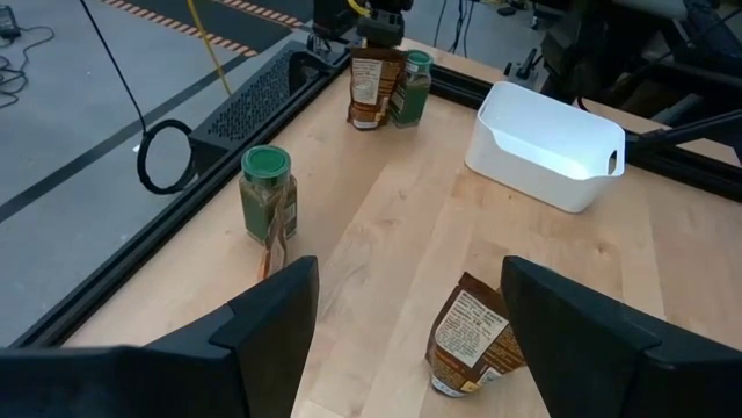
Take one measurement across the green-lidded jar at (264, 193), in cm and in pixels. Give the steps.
Physical size ~ 5.3 cm
Opposite edges: (241, 197), (296, 188)
Size in the image = sqrt((296 - 241)**2 + (197 - 188)**2) = 56 px
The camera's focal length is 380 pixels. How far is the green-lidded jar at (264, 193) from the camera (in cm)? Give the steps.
Distance = focal length * physical size / size in the image = 380 * 5.3 / 56 = 36.0 cm
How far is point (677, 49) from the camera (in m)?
0.771
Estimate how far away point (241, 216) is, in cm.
43.0
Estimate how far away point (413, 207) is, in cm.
48.1
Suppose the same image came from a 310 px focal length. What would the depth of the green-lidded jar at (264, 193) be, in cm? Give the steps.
Distance = focal length * physical size / size in the image = 310 * 5.3 / 56 = 29.3 cm
